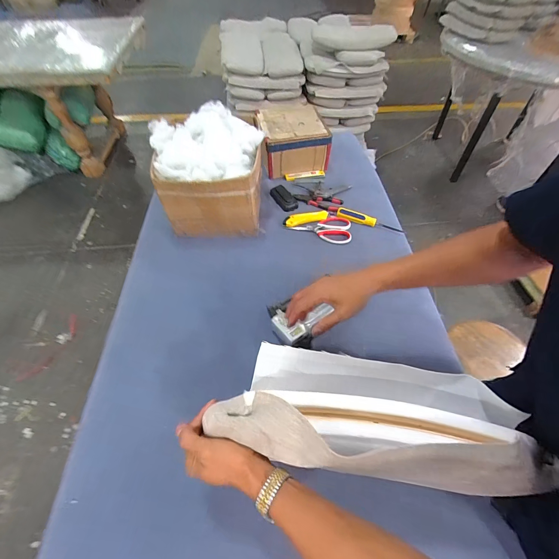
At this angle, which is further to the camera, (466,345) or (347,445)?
(466,345)

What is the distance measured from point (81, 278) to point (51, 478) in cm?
97.2

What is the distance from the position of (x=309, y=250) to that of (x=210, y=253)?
27.0 cm

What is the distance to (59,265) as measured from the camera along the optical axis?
5.668ft

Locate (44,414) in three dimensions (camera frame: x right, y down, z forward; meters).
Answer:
(-1.003, 0.578, 1.244)

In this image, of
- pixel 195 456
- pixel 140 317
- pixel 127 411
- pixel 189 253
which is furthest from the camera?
pixel 189 253

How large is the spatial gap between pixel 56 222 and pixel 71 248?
0.415 m

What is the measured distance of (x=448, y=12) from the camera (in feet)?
5.143

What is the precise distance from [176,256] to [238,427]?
0.523 metres

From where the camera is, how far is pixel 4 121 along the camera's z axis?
2.028 m

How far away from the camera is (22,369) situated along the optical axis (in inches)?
51.16

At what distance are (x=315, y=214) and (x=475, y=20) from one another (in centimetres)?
150.1

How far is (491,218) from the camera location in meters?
2.006

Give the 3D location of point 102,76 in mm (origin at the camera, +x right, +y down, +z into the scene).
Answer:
(-971, -1115, 1604)

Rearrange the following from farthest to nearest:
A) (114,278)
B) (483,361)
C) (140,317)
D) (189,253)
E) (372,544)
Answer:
(114,278) > (483,361) > (189,253) > (140,317) > (372,544)

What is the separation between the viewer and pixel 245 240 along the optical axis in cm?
81.1

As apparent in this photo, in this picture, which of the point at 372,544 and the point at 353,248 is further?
the point at 353,248

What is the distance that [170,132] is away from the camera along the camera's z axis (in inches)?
28.95

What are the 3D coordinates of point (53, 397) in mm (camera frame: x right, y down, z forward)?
(-996, 519, 1285)

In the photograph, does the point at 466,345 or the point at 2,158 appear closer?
the point at 466,345

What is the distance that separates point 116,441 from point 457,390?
0.569 meters

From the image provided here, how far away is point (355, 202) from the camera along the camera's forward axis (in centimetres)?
91.3

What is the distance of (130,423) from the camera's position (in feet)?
1.762
